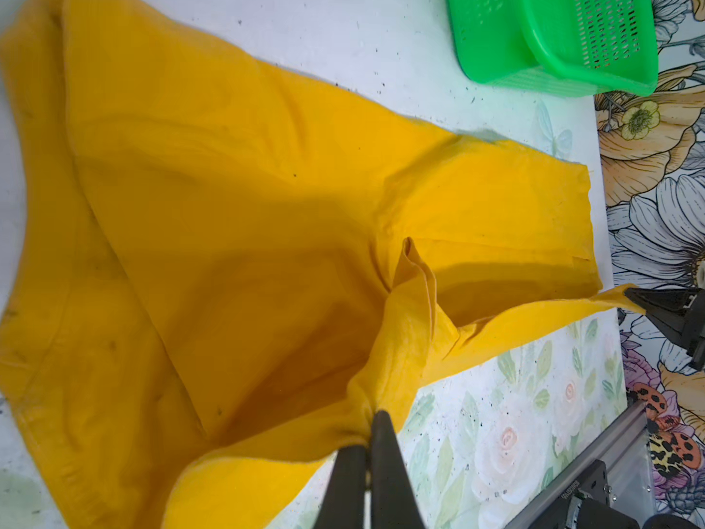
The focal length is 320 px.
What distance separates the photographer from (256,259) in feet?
0.702

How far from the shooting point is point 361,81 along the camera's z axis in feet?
0.909

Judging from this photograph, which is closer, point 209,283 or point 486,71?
point 209,283

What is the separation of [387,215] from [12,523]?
0.261m

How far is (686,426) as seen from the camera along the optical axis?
1.802ft

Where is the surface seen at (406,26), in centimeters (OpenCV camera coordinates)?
(5.4, -22.0, 30.9)

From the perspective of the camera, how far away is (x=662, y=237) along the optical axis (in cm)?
54.8

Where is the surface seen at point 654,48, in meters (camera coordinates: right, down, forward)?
(0.437, -0.291, 0.435)

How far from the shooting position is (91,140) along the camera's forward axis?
0.167m

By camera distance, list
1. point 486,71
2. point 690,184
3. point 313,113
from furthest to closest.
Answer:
point 690,184 → point 486,71 → point 313,113

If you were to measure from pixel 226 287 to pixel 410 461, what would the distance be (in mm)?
212

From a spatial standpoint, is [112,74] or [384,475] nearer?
[384,475]

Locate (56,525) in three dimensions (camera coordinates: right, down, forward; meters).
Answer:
(-0.142, 0.118, 0.171)

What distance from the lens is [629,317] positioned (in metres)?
0.601

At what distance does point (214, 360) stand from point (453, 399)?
0.750 ft

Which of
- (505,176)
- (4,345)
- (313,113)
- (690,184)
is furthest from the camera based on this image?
(690,184)

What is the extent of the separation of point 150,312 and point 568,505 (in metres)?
0.515

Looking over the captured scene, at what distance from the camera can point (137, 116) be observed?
6.96 inches

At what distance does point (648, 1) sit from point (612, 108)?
0.194 metres

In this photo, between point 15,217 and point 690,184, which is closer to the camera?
point 15,217

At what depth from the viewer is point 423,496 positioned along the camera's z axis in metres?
0.295

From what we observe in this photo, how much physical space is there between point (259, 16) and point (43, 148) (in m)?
0.156

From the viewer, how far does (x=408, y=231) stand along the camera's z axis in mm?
291
